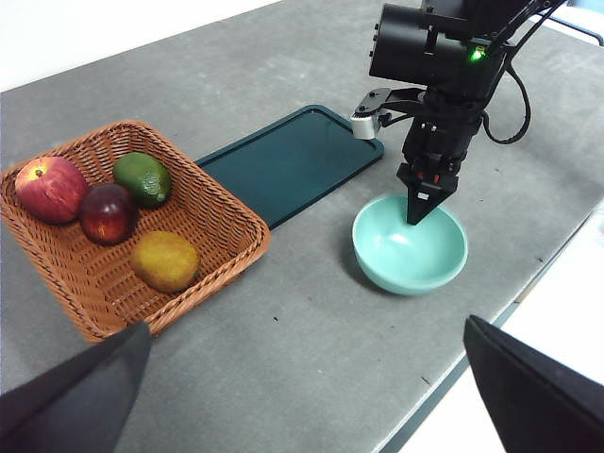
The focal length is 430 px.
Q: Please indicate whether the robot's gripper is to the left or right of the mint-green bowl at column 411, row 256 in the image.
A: left
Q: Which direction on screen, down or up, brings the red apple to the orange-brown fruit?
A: down
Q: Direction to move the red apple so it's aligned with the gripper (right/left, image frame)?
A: right
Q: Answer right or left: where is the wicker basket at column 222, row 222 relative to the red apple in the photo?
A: right
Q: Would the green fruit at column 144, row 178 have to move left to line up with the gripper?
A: no
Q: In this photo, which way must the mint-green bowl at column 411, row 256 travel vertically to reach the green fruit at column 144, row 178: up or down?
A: up
